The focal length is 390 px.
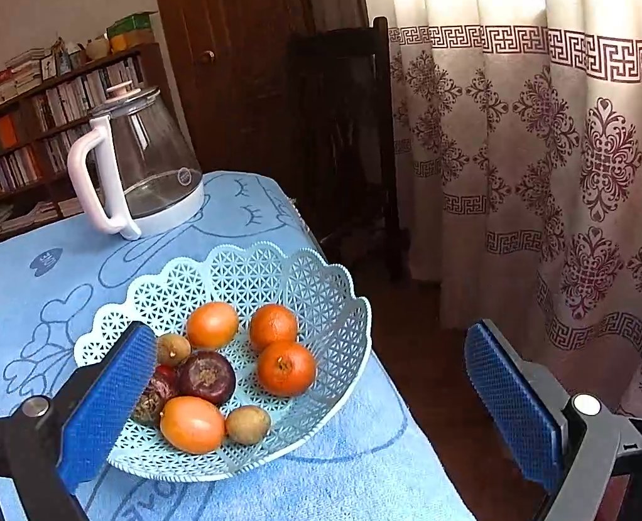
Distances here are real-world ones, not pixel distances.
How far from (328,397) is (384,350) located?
2.940 feet

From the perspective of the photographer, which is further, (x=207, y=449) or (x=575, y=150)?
(x=575, y=150)

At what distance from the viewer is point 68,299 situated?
38.3 centimetres

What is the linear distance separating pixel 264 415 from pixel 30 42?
240.2 cm

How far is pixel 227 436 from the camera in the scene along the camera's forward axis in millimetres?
231

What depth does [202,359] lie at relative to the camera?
253 millimetres

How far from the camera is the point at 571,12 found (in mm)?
327

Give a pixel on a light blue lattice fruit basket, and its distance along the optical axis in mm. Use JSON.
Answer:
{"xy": [312, 295], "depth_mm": 301}

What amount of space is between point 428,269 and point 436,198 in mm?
247

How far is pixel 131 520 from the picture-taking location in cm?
17.8

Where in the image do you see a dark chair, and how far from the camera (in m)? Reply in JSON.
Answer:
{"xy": [343, 132], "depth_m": 1.283}

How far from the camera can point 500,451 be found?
0.73 m

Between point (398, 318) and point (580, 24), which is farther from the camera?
point (398, 318)

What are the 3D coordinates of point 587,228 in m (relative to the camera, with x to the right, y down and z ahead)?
(0.335, -0.030, 0.402)

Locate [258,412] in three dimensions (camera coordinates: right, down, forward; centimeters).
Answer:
(-3.7, 9.4, 22.3)

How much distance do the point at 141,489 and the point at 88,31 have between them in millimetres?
2201

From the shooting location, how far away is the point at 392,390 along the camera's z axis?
0.26 m

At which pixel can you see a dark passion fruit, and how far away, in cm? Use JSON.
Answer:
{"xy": [206, 377], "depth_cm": 24.6}

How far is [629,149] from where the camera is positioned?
0.32m

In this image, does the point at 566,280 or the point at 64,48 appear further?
the point at 64,48
